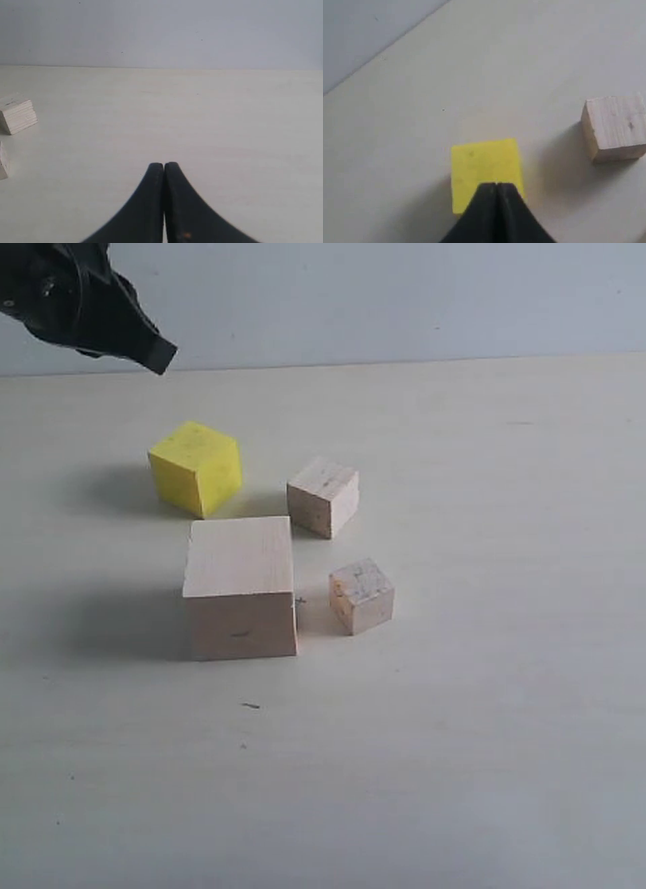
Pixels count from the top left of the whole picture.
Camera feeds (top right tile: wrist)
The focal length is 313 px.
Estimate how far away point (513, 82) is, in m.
0.366
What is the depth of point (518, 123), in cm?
34.5
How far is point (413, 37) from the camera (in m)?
0.412
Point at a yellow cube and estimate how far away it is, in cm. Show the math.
Pixel: (484, 171)
Opposite edges: (451, 181), (521, 172)
Apparent size = √((521 - 451)² + (181 - 172)²) = 71 px
Actual size ≈ 6.1 cm
Distance from the camera = focal length · actual size / apparent size = 313 · 6.1 / 71 = 26.9 cm
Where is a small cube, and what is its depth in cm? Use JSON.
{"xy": [617, 129], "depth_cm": 27.7}
